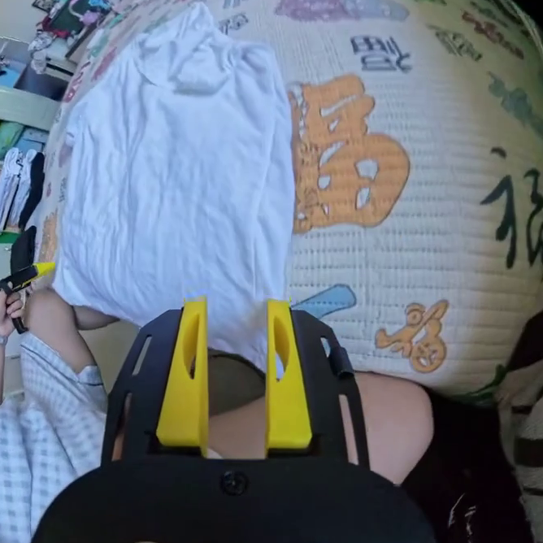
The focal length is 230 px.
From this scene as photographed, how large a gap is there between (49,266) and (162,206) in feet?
1.490

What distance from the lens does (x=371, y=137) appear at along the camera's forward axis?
18.9cm

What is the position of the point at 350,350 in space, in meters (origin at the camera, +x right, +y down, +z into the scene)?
(0.072, 0.067, 0.190)

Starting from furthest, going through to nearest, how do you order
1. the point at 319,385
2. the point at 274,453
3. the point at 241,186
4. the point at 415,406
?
1. the point at 241,186
2. the point at 415,406
3. the point at 319,385
4. the point at 274,453

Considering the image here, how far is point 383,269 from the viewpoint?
180 millimetres

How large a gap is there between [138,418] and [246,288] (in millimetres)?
178

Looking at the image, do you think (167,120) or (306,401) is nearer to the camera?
(306,401)

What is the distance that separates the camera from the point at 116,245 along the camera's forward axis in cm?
31.1

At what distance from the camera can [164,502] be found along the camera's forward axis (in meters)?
0.029

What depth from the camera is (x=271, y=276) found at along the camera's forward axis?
8.41 inches

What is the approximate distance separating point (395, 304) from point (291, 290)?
9.0cm

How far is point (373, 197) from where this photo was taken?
0.188 metres

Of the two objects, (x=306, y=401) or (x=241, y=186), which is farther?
(x=241, y=186)

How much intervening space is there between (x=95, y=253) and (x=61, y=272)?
204 millimetres

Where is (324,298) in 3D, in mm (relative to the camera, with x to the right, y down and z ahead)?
(46, 23, 196)

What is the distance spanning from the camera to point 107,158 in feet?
1.123

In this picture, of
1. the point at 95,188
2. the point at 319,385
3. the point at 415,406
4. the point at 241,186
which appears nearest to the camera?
the point at 319,385

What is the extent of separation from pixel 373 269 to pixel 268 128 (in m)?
0.178

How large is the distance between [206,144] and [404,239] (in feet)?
0.779

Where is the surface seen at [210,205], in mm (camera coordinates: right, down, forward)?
(-65, -76, 246)

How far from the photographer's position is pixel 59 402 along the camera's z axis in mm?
266

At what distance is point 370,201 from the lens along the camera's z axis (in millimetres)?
188

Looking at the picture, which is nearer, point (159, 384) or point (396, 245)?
point (159, 384)
